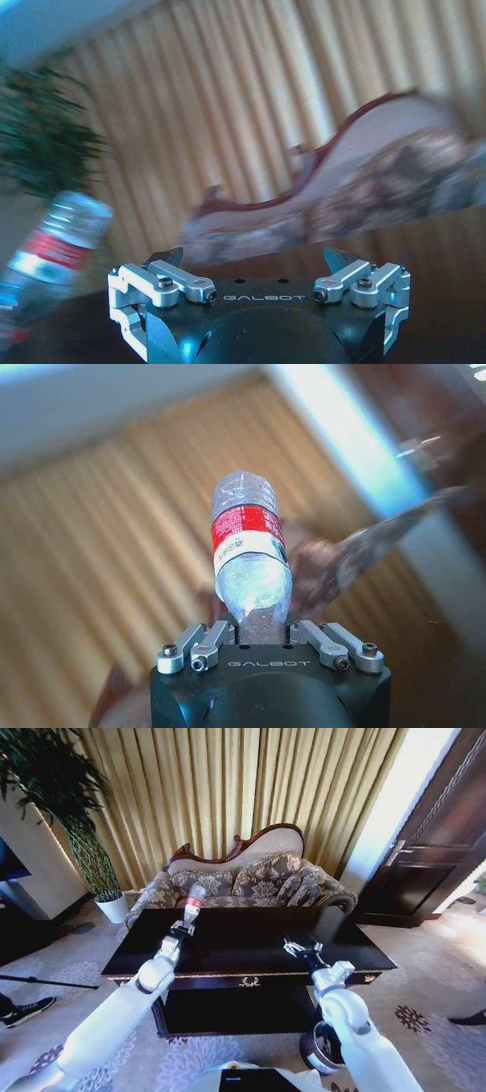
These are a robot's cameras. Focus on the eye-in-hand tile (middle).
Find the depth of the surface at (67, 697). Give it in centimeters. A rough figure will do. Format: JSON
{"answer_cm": 136}

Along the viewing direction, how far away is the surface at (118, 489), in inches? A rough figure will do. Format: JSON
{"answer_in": 67}

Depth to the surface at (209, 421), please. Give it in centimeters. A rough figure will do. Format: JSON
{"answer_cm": 198}

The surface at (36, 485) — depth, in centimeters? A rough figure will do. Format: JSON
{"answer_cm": 156}

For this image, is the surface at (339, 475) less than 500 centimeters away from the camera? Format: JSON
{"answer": true}

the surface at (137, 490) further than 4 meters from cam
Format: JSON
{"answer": false}

